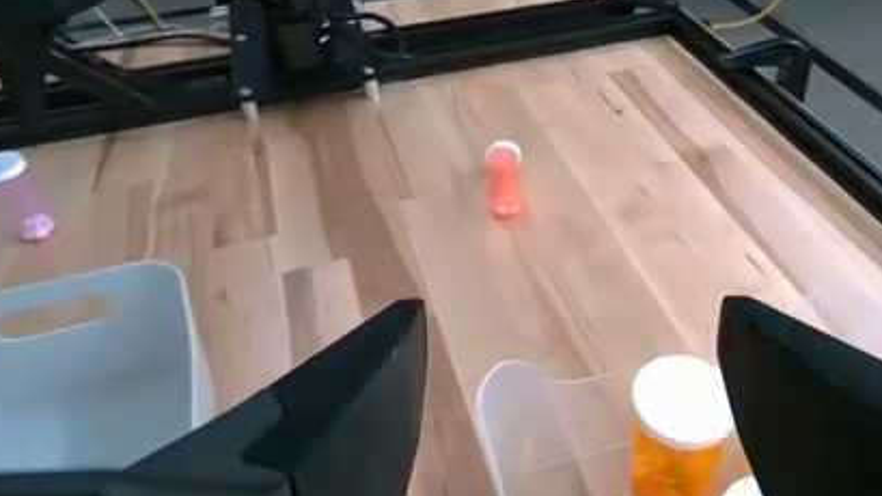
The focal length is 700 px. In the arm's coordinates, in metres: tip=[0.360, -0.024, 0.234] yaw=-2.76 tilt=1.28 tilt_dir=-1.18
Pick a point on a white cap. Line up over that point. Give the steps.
White cap: pixel (678, 384)
Going straight down, the gripper lands: below the image
Offset right in the image ~ 0.056 m
Offset up in the image ~ 0.122 m
Image right, in the arm's axes = (cos(yaw), sin(yaw)) = (cos(-2.76), sin(-2.76)) = (-0.928, -0.372)
Image up, in the arm's axes = (-sin(yaw), cos(yaw)) = (0.372, -0.928)
Move = offset right * image right + offset up * image up = 0.056 * (-0.928, -0.372) + 0.122 * (0.372, -0.928) = (-0.007, -0.134) m
Goal = tip + move = (0.360, -0.024) + (-0.007, -0.134) = (0.353, -0.158) m
Distance to move = sqrt((-0.007)**2 + (-0.134)**2) = 0.134 m
Lined up to begin with (within 0.02 m)? 0.134 >= 0.02, so no
